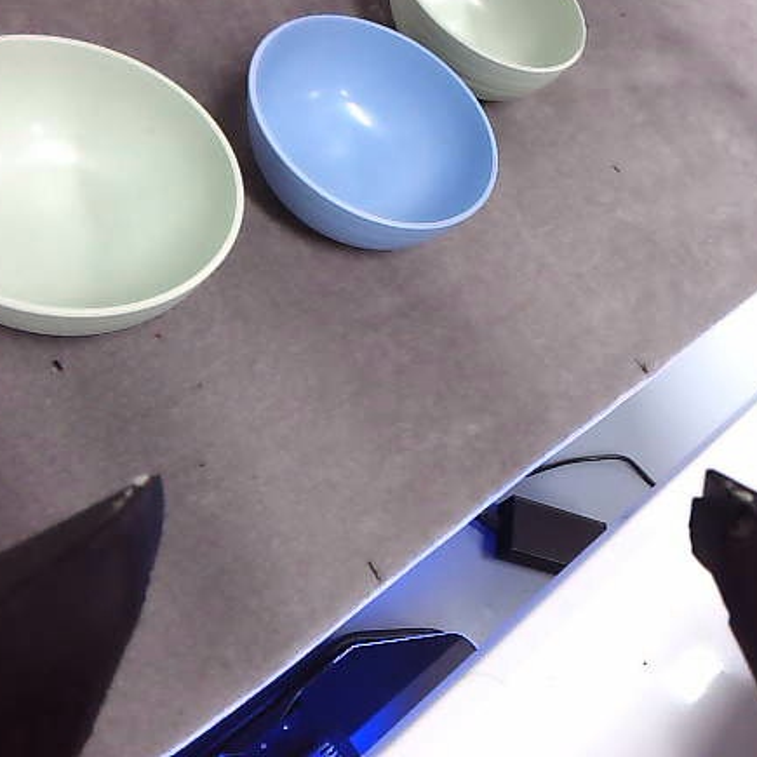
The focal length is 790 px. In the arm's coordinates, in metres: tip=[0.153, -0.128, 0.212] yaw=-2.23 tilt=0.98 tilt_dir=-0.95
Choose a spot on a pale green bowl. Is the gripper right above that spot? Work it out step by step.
Pale green bowl: pixel (51, 181)
Going straight down, the gripper lands at: (211, 688)
Gap right in the image ~ -0.104 m
Gap up in the image ~ 0.206 m
Image right, in the arm's axes = (cos(yaw), sin(yaw)) = (cos(-2.23), sin(-2.23)) = (-0.612, -0.790)
Image up, in the arm's axes = (-sin(yaw), cos(yaw)) = (0.790, -0.612)
Move = gap right * image right + gap up * image up = -0.104 * (-0.612, -0.790) + 0.206 * (0.790, -0.612) = (0.226, -0.044) m
Target = tip + move = (0.153, -0.128) + (0.226, -0.044) = (0.379, -0.172) m
Distance to move = sqrt(0.226**2 + (-0.044)**2) = 0.230 m
Lined up (within 0.02 m)? 0.230 >= 0.02, so no
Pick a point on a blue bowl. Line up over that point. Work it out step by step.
Blue bowl: pixel (371, 131)
Going straight down, the gripper lands at: (211, 688)
Gap right in the image ~ 0.048 m
Gap up in the image ~ 0.305 m
Image right, in the arm's axes = (cos(yaw), sin(yaw)) = (cos(-2.23), sin(-2.23)) = (-0.612, -0.790)
Image up, in the arm's axes = (-sin(yaw), cos(yaw)) = (0.790, -0.612)
Move = gap right * image right + gap up * image up = 0.048 * (-0.612, -0.790) + 0.305 * (0.790, -0.612) = (0.212, -0.225) m
Target = tip + move = (0.153, -0.128) + (0.212, -0.225) = (0.365, -0.353) m
Distance to move = sqrt(0.212**2 + (-0.225)**2) = 0.309 m
Lined up before moving (within 0.02 m)? 0.309 >= 0.02, so no
